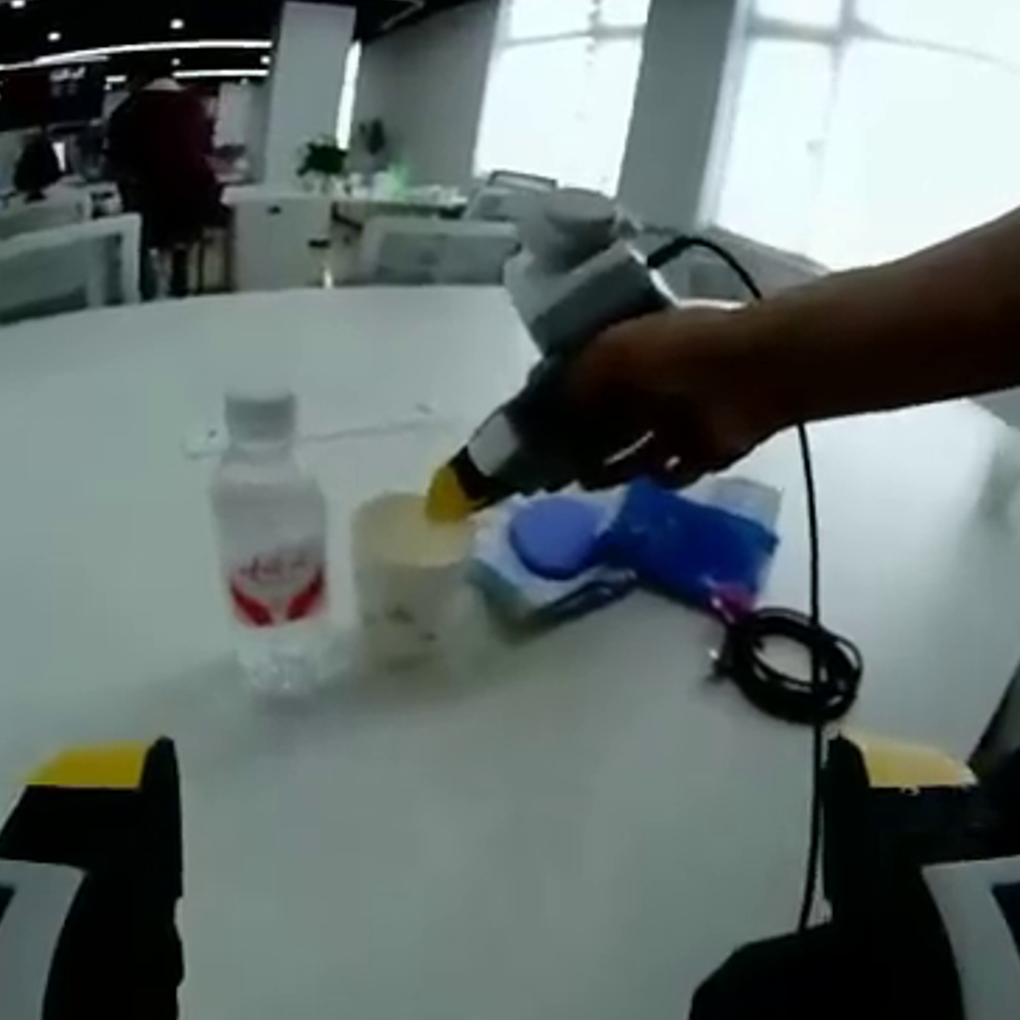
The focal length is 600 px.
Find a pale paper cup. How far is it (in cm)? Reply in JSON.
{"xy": [410, 559], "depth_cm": 31.4}
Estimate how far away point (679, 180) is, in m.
2.710
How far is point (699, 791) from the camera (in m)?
0.279
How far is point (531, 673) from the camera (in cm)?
34.1
